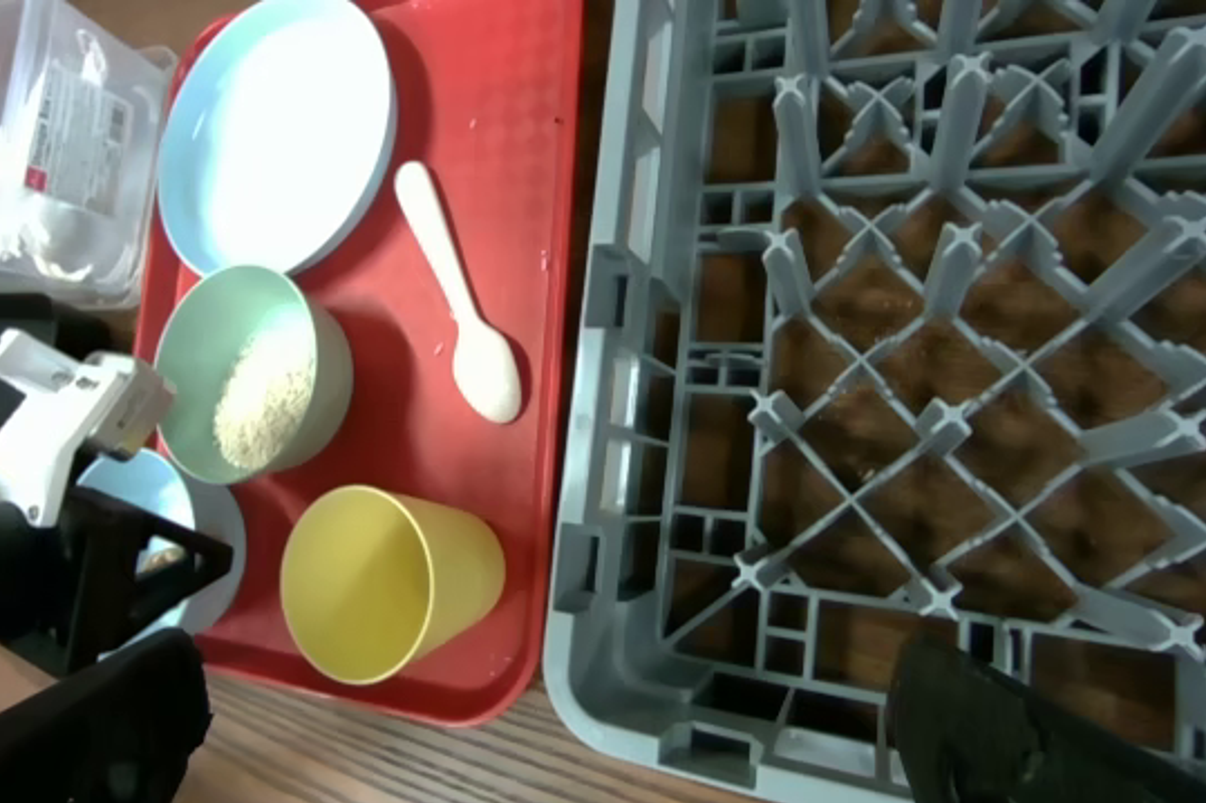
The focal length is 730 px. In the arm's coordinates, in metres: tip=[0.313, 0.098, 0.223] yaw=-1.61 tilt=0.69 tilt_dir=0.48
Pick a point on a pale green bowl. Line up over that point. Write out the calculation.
Pale green bowl: pixel (247, 300)
Spot straight below the gripper: (748, 568)
Gap right in the image ≈ -0.270 m
Gap up in the image ≈ 0.139 m
Image right, in the arm's axes = (cos(yaw), sin(yaw)) = (cos(-1.61), sin(-1.61)) = (-0.039, -0.999)
Image up, in the arm's axes = (-sin(yaw), cos(yaw)) = (0.999, -0.039)
Move = gap right × image right + gap up × image up = -0.270 × (-0.039, -0.999) + 0.139 × (0.999, -0.039) = (0.149, 0.264) m
Goal = tip + move = (0.313, 0.098) + (0.149, 0.264) = (0.462, 0.362) m
Distance to move = √(0.149² + 0.264²) = 0.303 m
Lined up to begin with (within 0.02 m)? 0.303 ≥ 0.02, so no
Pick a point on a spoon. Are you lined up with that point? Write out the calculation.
Spoon: pixel (486, 370)
Spot straight below the gripper: (748, 568)
Gap right in the image ≈ -0.127 m
Gap up in the image ≈ 0.092 m
Image right, in the arm's axes = (cos(yaw), sin(yaw)) = (cos(-1.61), sin(-1.61)) = (-0.039, -0.999)
Image up, in the arm's axes = (-sin(yaw), cos(yaw)) = (0.999, -0.039)
Move = gap right × image right + gap up × image up = -0.127 × (-0.039, -0.999) + 0.092 × (0.999, -0.039) = (0.097, 0.123) m
Goal = tip + move = (0.313, 0.098) + (0.097, 0.123) = (0.410, 0.221) m
Distance to move = √(0.097² + 0.123²) = 0.157 m
Lined up (within 0.02 m)? 0.157 ≥ 0.02, so no
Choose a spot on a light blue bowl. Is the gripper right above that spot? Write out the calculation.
Light blue bowl: pixel (276, 144)
Spot straight below the gripper: (748, 568)
Gap right in the image ≈ -0.280 m
Gap up in the image ≈ 0.248 m
Image right, in the arm's axes = (cos(yaw), sin(yaw)) = (cos(-1.61), sin(-1.61)) = (-0.039, -0.999)
Image up, in the arm's axes = (-sin(yaw), cos(yaw)) = (0.999, -0.039)
Move = gap right × image right + gap up × image up = -0.280 × (-0.039, -0.999) + 0.248 × (0.999, -0.039) = (0.259, 0.270) m
Goal = tip + move = (0.313, 0.098) + (0.259, 0.270) = (0.572, 0.368) m
Distance to move = √(0.259² + 0.270²) = 0.374 m
Lined up (within 0.02 m)? 0.374 ≥ 0.02, so no
